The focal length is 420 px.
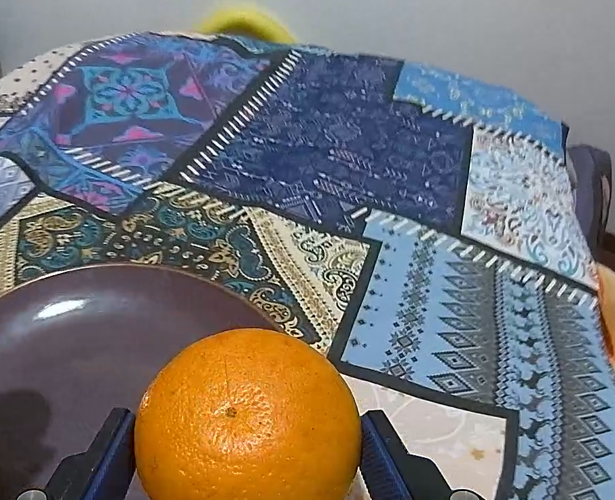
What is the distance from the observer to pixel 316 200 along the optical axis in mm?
298

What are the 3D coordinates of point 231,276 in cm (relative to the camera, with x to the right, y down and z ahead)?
(-4.4, 1.5, 24.1)

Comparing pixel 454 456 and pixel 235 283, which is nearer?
pixel 454 456

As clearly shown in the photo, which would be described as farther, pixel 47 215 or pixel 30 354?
pixel 47 215

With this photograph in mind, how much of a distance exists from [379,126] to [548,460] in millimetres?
291

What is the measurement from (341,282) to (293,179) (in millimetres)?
99

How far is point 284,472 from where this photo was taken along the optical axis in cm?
8.7

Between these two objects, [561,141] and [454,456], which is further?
[561,141]

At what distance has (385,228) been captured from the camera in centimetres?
28.5

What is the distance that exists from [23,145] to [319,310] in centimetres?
25.5

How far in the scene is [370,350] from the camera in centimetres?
20.7

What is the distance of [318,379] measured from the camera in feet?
0.35

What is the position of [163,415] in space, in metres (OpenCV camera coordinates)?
(-0.035, 0.041, 0.094)

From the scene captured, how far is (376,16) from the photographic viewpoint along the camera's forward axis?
3.347 feet

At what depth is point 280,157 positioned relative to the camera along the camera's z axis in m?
0.33

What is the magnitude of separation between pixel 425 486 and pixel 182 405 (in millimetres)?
61

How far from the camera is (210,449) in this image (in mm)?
87

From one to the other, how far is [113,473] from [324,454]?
0.168 ft

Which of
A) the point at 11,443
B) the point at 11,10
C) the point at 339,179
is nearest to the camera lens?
the point at 11,443

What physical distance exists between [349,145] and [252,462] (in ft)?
0.96

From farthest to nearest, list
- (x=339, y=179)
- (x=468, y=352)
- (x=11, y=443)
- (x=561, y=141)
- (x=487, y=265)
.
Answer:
(x=561, y=141)
(x=339, y=179)
(x=487, y=265)
(x=468, y=352)
(x=11, y=443)

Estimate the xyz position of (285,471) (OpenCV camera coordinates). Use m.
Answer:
(-0.004, 0.050, 0.087)

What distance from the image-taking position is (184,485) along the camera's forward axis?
83 mm
